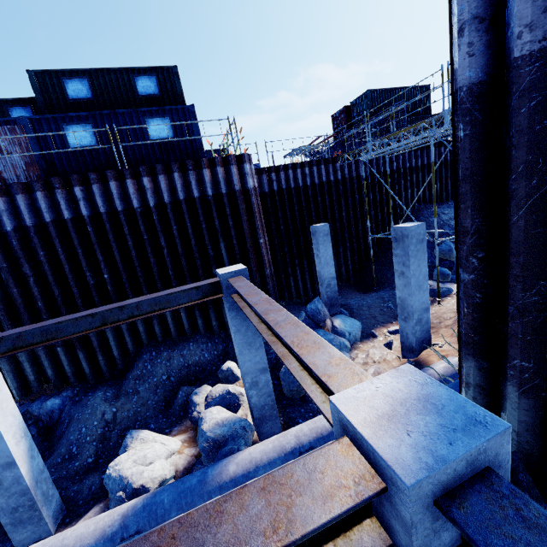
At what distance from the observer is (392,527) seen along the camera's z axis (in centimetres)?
128

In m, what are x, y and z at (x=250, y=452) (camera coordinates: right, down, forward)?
(-0.45, 3.56, 5.44)

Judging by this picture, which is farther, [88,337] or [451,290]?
[451,290]

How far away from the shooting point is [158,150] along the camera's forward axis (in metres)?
11.3

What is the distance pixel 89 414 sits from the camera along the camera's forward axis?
793 cm

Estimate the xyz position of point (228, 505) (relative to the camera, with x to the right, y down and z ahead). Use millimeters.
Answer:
(-211, 1089, 1283)

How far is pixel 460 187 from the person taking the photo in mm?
3057

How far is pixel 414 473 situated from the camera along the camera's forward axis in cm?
112

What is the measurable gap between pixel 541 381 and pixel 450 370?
4341 mm

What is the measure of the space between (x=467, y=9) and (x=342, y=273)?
1487cm

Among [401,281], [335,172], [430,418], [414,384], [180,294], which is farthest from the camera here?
[335,172]

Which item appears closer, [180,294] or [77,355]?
[180,294]

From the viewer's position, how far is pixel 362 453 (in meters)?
1.39

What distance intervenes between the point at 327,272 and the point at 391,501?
447 inches

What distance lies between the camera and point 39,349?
8875 mm

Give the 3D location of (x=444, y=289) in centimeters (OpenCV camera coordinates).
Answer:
(763, 71, 1224)

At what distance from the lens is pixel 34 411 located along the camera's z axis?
838 centimetres

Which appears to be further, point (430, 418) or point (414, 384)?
point (414, 384)

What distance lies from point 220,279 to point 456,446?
16.3ft

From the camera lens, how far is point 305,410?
7.59 metres

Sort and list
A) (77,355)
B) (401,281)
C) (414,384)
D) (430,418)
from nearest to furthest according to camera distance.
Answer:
(430,418) → (414,384) → (401,281) → (77,355)

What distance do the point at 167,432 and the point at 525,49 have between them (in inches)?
380

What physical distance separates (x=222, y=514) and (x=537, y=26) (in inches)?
156
